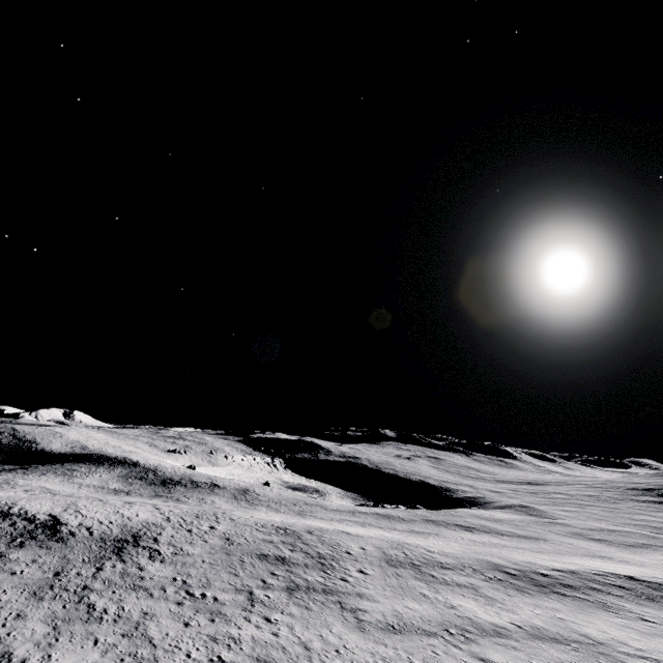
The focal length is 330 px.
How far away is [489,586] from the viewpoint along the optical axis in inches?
1210

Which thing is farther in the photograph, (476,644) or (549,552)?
(549,552)

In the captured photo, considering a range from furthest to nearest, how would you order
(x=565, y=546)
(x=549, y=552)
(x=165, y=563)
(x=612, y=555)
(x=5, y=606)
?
(x=565, y=546), (x=612, y=555), (x=549, y=552), (x=165, y=563), (x=5, y=606)

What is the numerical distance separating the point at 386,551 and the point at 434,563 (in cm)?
547

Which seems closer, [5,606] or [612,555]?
[5,606]

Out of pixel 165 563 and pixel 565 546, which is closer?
pixel 165 563

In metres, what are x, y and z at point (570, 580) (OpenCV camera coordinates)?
(24.38, 25.44, 33.84)

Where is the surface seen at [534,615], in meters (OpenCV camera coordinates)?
(15.39, 21.61, 25.19)

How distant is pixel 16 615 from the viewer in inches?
767

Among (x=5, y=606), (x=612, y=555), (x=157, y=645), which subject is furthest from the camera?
(x=612, y=555)

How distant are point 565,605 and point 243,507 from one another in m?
61.7

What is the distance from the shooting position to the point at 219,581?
87.5 ft

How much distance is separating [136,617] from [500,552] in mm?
45198

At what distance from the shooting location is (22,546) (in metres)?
29.8

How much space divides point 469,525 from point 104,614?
242 feet

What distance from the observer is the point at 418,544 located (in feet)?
148

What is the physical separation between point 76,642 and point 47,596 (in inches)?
283

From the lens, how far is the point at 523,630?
2245 cm

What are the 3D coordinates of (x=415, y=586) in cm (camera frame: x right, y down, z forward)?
(746, 2256, 2928)

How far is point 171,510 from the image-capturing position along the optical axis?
46.8 m

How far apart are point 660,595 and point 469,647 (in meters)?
26.7

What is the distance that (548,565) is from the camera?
39156 millimetres

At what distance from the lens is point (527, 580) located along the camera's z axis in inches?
1300
